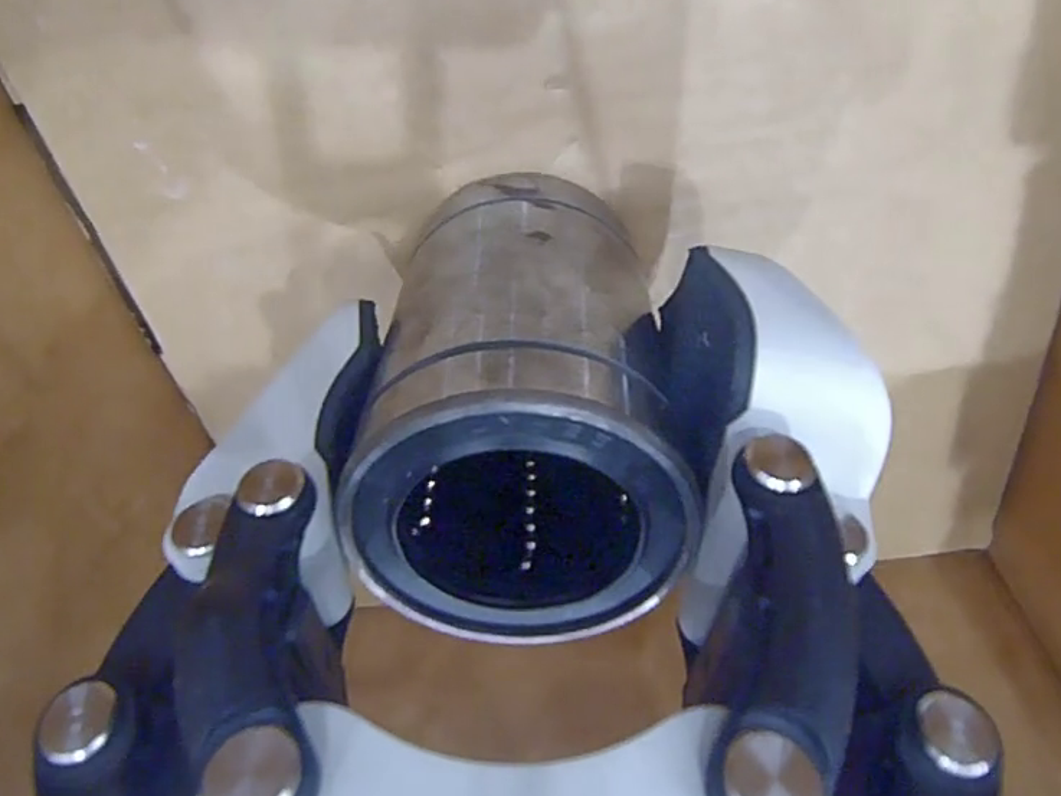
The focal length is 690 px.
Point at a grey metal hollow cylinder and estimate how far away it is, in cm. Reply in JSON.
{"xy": [465, 539], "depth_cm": 10.9}
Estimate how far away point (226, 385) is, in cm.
17.2
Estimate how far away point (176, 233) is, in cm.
14.8
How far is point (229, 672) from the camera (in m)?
0.07
